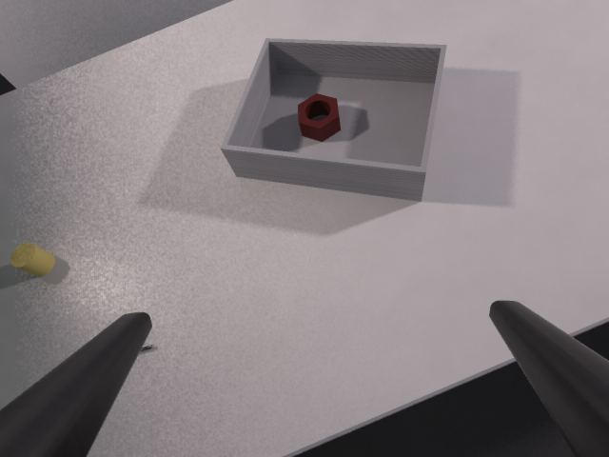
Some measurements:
depth to the cylinder near [32, 259]: 367 millimetres
depth of the point at [304, 113]: 390 millimetres
the tray near [368, 115] z distance from camera: 402 millimetres
